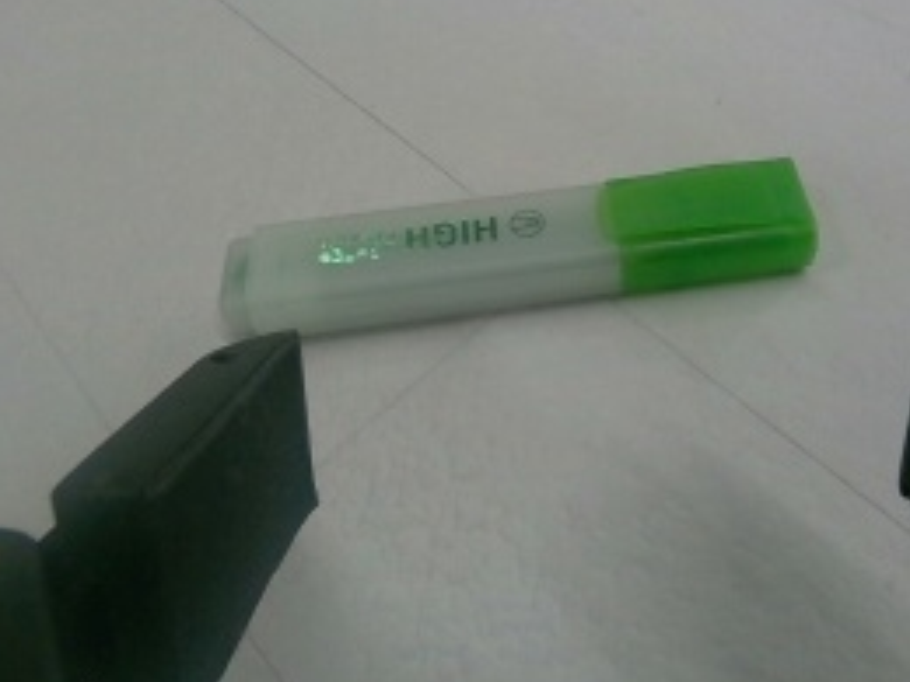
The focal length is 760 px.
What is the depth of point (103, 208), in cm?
18.9
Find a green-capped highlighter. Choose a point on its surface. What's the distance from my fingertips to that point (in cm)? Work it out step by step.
Where the fingertips would meet: at (597, 372), depth ~ 11.2 cm
Green-capped highlighter: at (516, 243), depth ~ 15.3 cm
Ahead = object depth - fingertip depth = 15.3 - 11.2 = 4.1 cm
Right of the fingertips ~ -1.3 cm
Down from the fingertips ~ -2.4 cm
Straight-line distance = sqrt(ahead**2 + right**2 + down**2) = sqrt(4.1**2 + (-1.3)**2 + (-2.4)**2) = 4.9 cm
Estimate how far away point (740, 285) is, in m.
0.160
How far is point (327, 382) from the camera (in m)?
0.156
